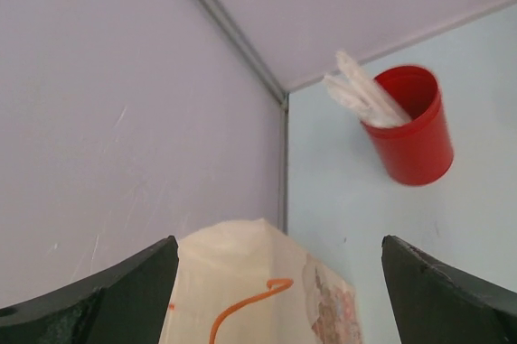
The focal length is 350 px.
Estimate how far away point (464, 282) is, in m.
0.090
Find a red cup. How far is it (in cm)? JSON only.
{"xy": [415, 150], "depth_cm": 46.7}
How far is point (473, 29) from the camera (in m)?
0.627
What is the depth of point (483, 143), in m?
0.528
